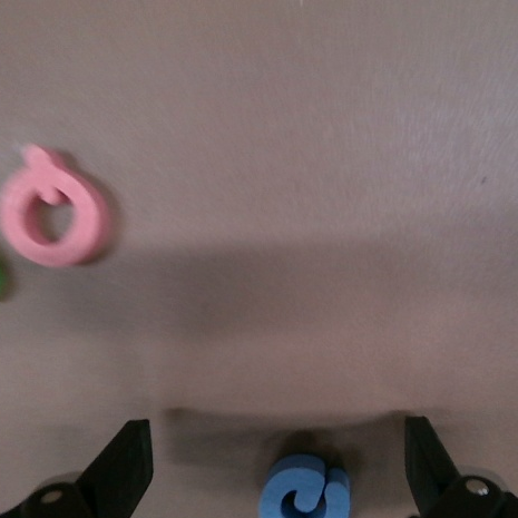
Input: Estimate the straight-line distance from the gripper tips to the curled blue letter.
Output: 28 mm.
